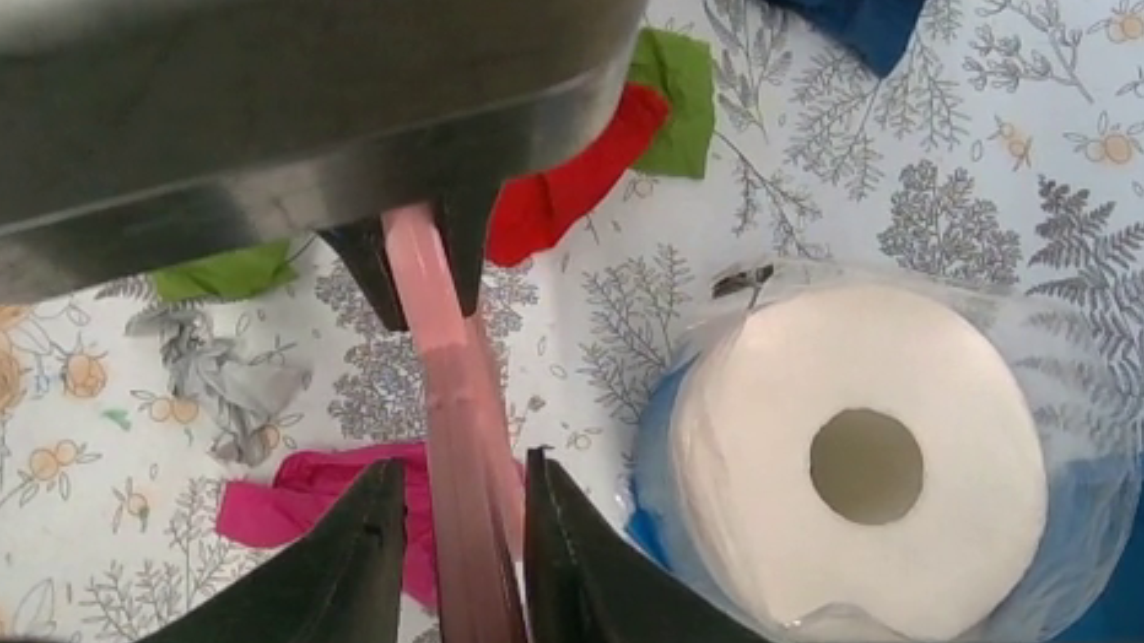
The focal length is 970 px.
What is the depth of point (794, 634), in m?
0.279
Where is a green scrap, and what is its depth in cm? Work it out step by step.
Location: (671, 62)
Edges: (671, 33), (671, 175)
Size in the image = 175 - 33 = 142 px
True size ≈ 5.8 cm
Distance = focal length * true size / size in the image = 970 * 5.8 / 142 = 39.6 cm
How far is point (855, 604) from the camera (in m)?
0.278
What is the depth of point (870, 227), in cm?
40.5
